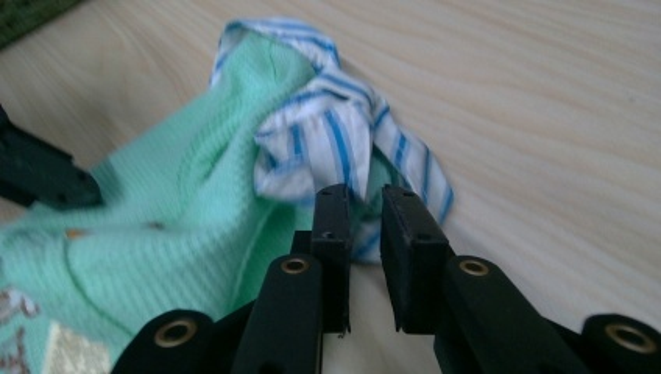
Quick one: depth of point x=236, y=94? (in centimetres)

About 17.0 cm

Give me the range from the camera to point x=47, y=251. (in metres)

About 0.105 m

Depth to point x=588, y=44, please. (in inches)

About 6.3 in

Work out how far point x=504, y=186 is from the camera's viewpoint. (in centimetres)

About 13.4 cm

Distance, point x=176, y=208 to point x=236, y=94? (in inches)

About 2.5 in

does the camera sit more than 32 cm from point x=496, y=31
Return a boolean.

False

